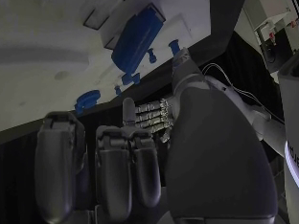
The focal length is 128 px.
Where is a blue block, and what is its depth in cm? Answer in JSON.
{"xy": [136, 36], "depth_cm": 11.5}
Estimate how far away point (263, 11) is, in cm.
81.5
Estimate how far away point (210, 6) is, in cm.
17.0
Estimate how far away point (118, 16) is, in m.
0.103
